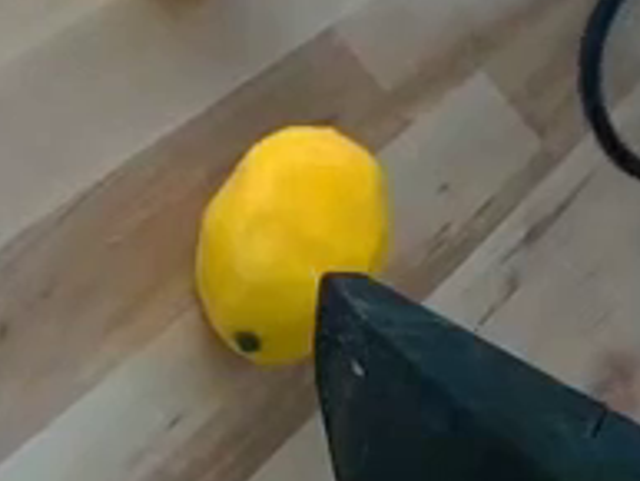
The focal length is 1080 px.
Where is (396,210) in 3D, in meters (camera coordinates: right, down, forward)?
(0.023, -0.010, 0.361)

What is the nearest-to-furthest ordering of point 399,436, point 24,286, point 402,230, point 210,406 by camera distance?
point 399,436 < point 24,286 < point 210,406 < point 402,230

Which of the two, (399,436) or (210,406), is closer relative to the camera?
(399,436)

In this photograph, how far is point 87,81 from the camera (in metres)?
0.308

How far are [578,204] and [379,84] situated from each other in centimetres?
8.7

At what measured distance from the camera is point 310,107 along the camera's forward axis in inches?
14.01

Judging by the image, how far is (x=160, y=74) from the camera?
325 mm

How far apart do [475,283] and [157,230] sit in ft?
0.379

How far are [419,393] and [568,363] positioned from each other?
0.991 feet

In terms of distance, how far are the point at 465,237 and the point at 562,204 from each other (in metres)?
0.051

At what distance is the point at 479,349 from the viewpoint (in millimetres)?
93

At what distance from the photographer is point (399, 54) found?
0.391 metres

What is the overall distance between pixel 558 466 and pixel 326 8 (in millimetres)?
320

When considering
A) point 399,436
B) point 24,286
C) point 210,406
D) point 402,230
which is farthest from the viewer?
point 402,230

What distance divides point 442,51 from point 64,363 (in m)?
0.198

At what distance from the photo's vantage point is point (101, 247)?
0.955ft

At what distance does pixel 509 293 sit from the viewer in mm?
376

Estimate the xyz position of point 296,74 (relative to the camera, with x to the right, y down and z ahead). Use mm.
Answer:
(-8, -55, 359)

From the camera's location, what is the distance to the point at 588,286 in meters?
0.400

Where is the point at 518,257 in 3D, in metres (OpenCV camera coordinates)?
(0.063, 0.004, 0.385)

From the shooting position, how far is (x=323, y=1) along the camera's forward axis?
14.94 inches

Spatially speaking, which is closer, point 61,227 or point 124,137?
point 61,227
